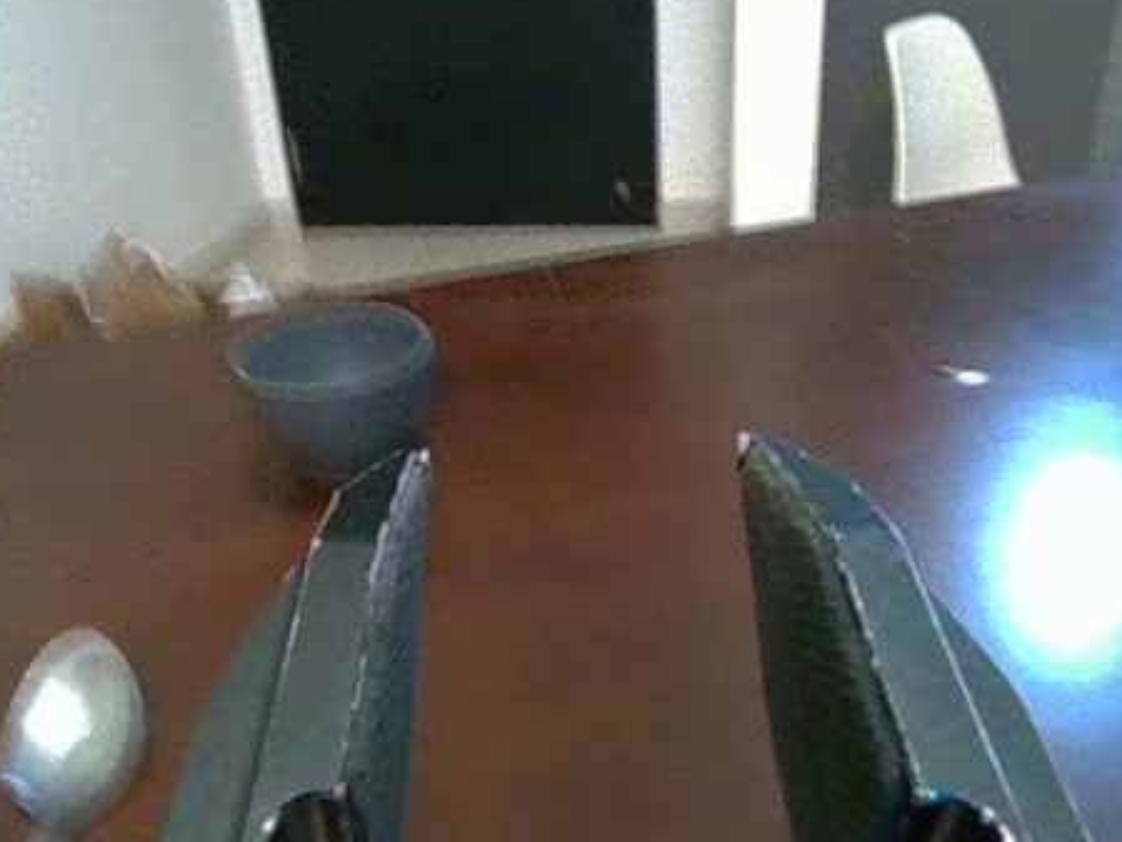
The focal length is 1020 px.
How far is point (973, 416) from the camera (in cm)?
46.1
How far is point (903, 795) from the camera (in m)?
0.067
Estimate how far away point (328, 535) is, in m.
0.093
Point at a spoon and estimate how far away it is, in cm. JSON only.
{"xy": [76, 715], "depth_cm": 32.1}
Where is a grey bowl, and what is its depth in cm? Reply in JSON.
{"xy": [326, 411], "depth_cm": 42.3}
